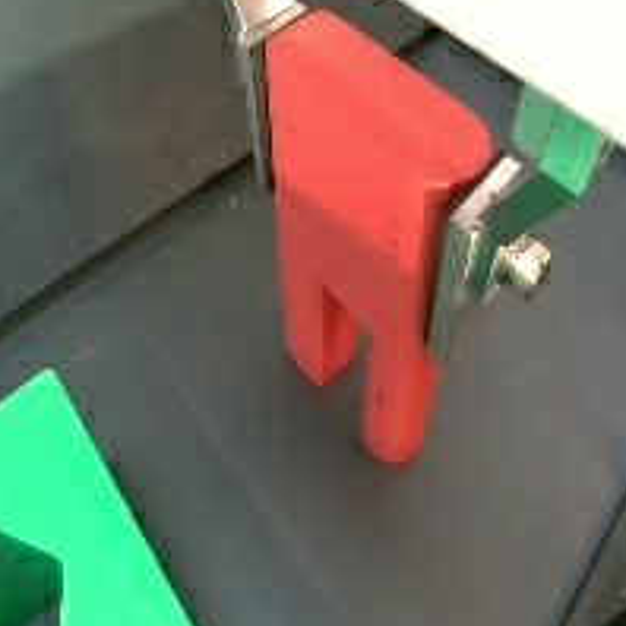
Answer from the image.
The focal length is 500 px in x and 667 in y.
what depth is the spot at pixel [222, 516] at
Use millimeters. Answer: 173 mm
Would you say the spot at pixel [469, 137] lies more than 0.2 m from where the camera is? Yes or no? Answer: no
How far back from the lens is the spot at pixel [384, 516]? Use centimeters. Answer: 17.2 cm
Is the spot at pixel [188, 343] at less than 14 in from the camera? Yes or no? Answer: yes
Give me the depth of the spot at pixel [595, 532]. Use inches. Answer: 6.6 in
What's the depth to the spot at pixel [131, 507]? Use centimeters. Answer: 17.6 cm
